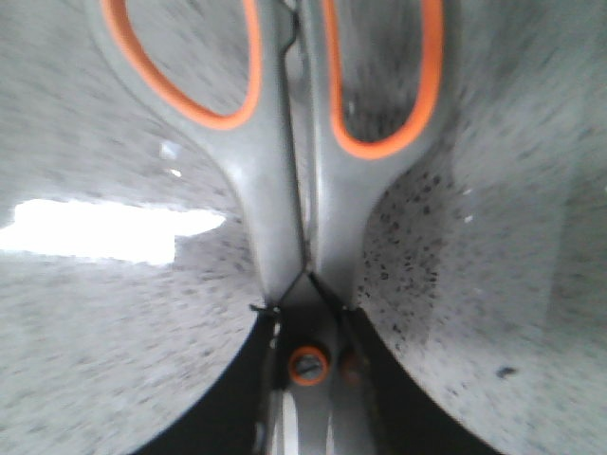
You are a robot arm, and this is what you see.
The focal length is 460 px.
**please estimate depth for the speckled counter @ (493, 284)
Use cm.**
17.2 cm

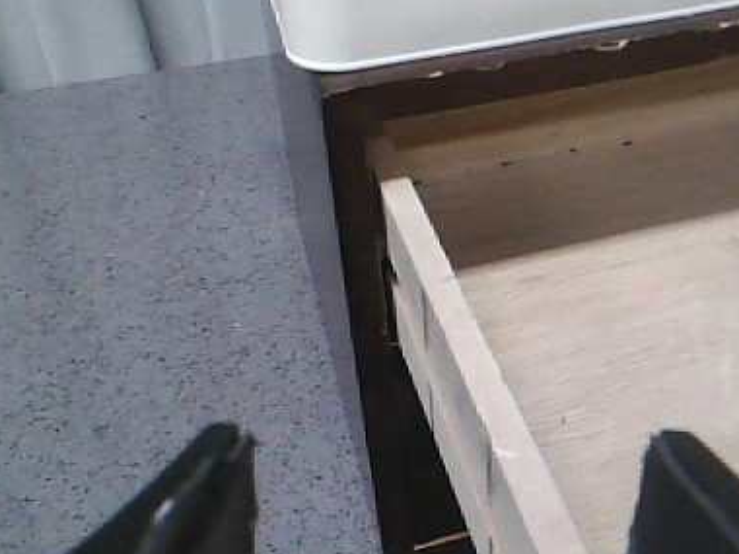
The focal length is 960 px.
**please estimate depth for the spot at (382, 189)
Use cm.**
27.6 cm

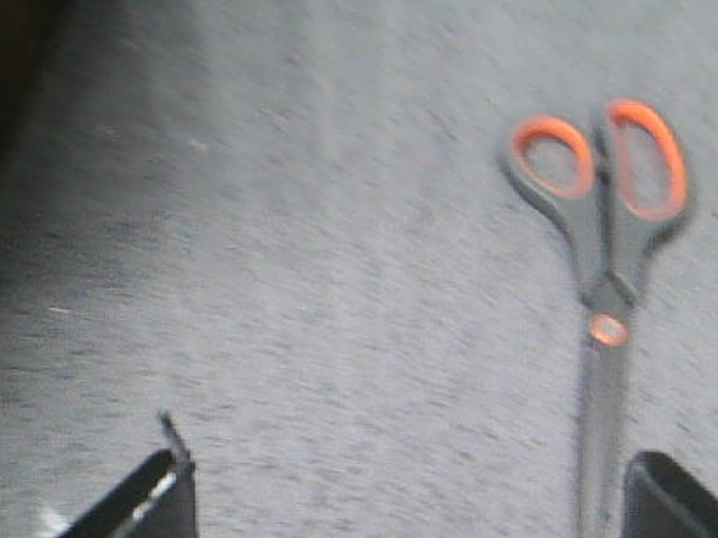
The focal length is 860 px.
**please estimate depth for the scissors @ (600, 296)
Use cm.**
32.2 cm

